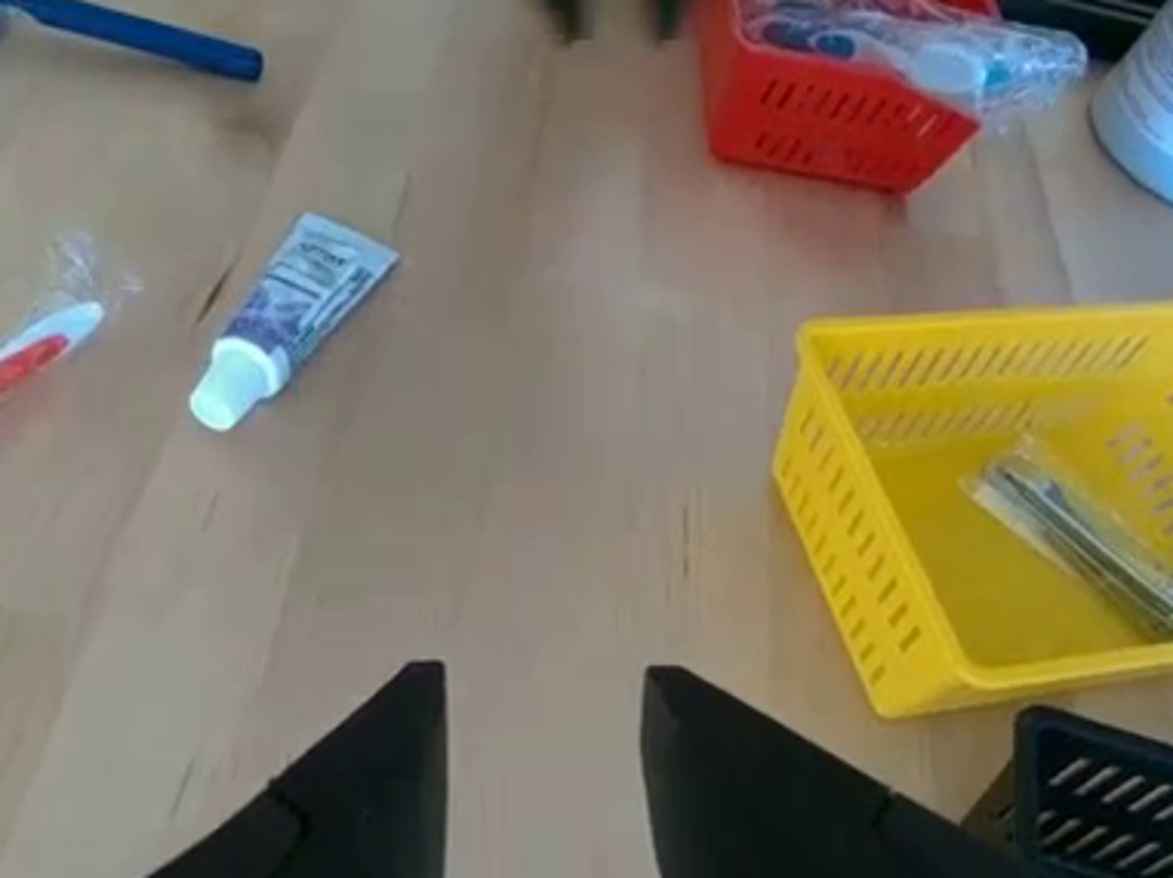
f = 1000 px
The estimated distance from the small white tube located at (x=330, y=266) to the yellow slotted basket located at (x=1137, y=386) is 27.2 cm.
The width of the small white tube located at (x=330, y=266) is 2.6 cm.
